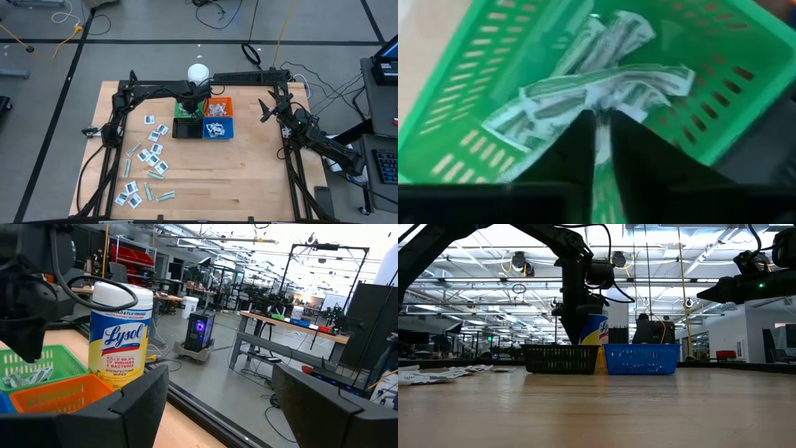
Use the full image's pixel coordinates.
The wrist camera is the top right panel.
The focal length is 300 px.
Q1. How far laterally do the gripper fingers have to travel to be aligned with the green bin @ (525, 10)?
A1. left by 35 millimetres

Q2. Would the hand remain short of the green bin @ (525, 10) following a 20 millimetres forward move along its axis? (yes/no)
A2. yes

